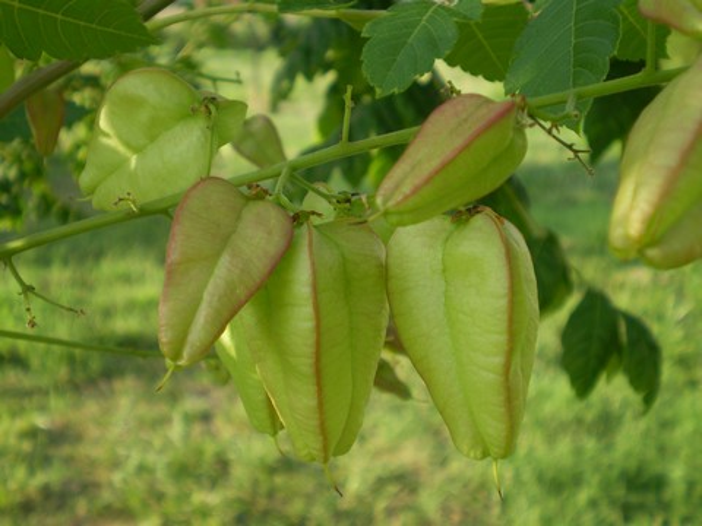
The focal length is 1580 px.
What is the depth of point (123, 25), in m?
0.32
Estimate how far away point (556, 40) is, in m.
0.30
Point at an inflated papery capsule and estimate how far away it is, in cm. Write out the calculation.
Location: (467, 322)
Edges: (446, 216), (493, 456)
Apparent span = sqrt((493 - 446)^2 + (456 - 216)^2) = 245 px
True span ≈ 4.2 cm
Distance from the camera = focal length * true span / apparent span = 1580 * 4.2 / 245 = 27.1 cm
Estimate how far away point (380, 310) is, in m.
0.28
